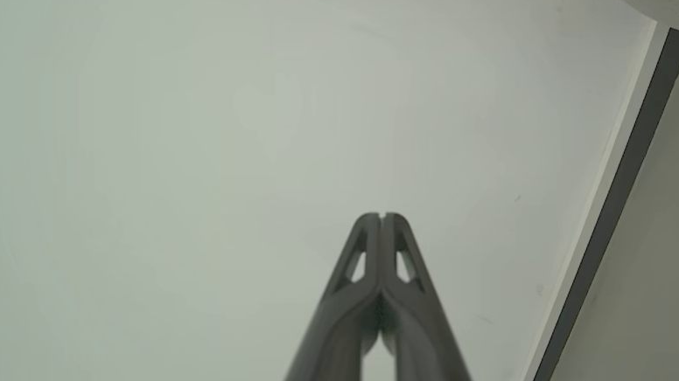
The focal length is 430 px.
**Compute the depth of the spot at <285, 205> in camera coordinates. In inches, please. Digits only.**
28.3

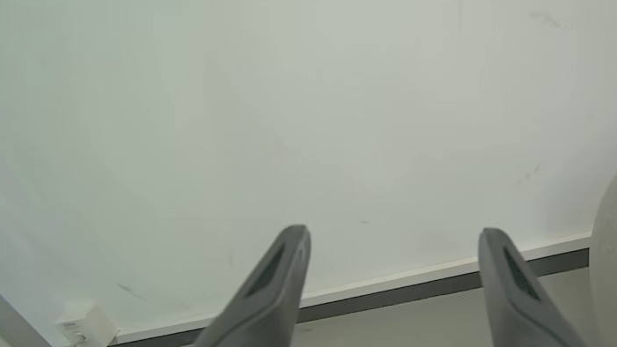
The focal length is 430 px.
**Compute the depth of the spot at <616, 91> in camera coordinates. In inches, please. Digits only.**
21.1

